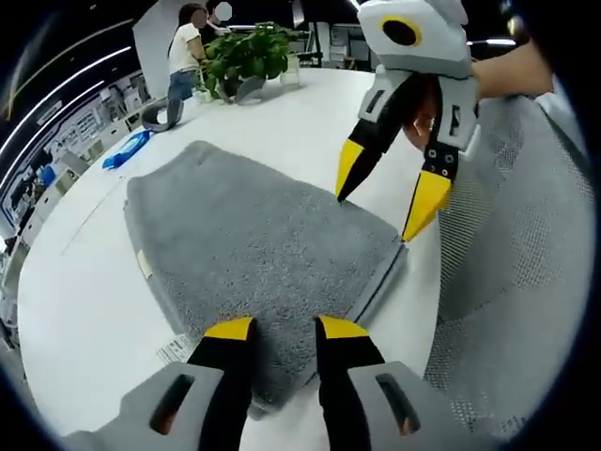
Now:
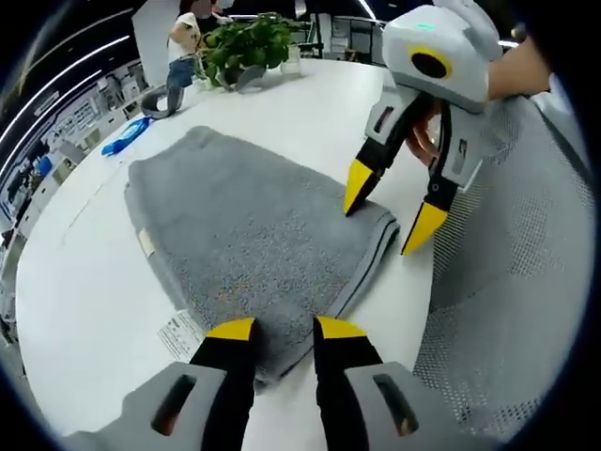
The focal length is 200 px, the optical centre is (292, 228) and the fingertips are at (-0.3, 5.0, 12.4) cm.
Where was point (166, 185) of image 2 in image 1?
[165, 201]
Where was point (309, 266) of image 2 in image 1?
[311, 293]
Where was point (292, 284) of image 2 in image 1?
[293, 312]
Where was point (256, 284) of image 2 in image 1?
[255, 312]
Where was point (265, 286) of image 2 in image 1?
[264, 314]
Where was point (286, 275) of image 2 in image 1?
[287, 303]
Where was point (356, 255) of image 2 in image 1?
[361, 279]
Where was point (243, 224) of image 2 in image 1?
[243, 245]
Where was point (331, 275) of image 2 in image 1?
[334, 302]
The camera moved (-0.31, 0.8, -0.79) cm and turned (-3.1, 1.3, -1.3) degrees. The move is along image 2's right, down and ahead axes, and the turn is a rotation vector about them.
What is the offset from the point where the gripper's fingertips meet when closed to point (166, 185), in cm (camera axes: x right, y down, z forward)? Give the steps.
Same point in image 1: (165, 201)
Lens distortion: too large to triangulate
Depth by eye ≈ 22.2 cm
Right of the camera ≈ -16.6 cm
Down from the camera ≈ -5.7 cm
Offset = (right, down, depth) - fingertips = (-16.6, -5.7, 22.2) - (-0.3, 5.0, 12.4) = (-16.3, -10.7, 9.8) cm
Would the fingertips close on that exact spot? no
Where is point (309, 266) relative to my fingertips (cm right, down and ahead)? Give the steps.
Same point in image 1: (311, 293)
Lens distortion: too large to triangulate
Depth by eye ≈ 14.9 cm
Right of the camera = (x - centre x) * depth / focal length = (309 - 292) * 14.9 / 200 = 1.3 cm
Down from the camera = (y - centre y) * depth / focal length = (266 - 228) * 14.9 / 200 = 2.8 cm
Offset = (right, down, depth) - fingertips = (1.3, 2.8, 14.9) - (-0.3, 5.0, 12.4) = (1.6, -2.2, 2.5) cm
Would the fingertips close on that exact spot? no
